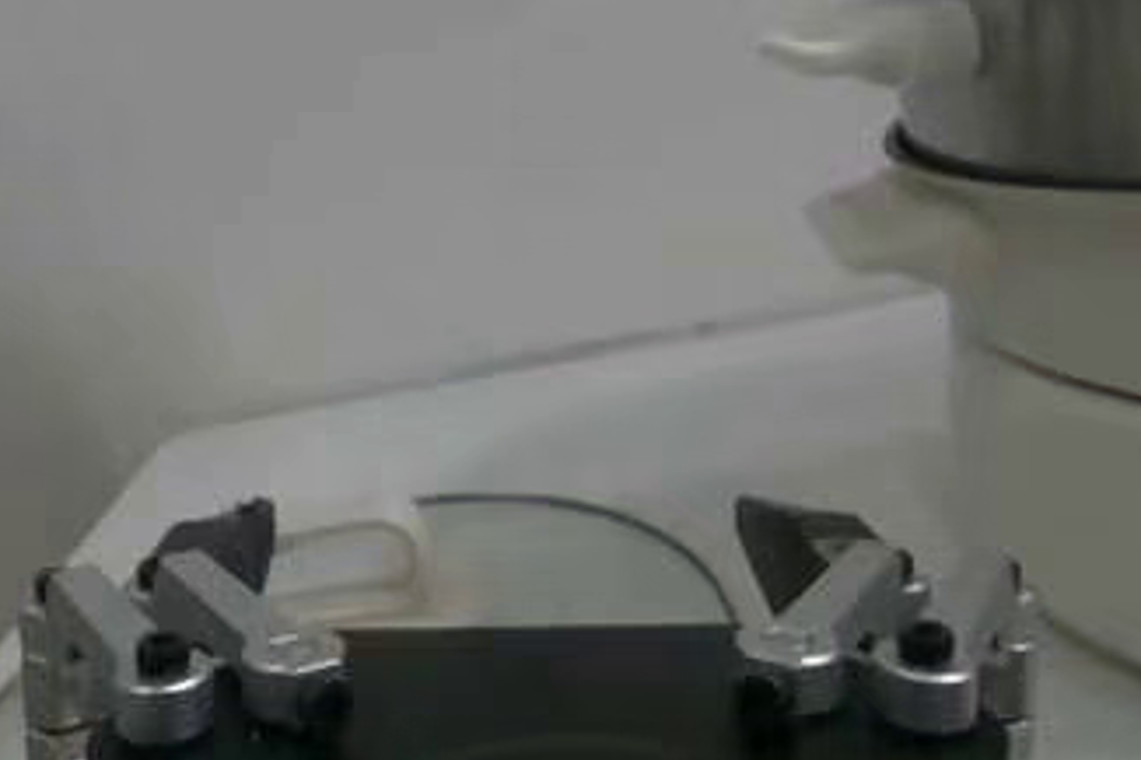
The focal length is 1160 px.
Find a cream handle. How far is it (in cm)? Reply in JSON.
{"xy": [883, 40], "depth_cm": 32.1}
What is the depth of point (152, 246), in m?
0.73
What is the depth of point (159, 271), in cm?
73.5
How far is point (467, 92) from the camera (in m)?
0.69
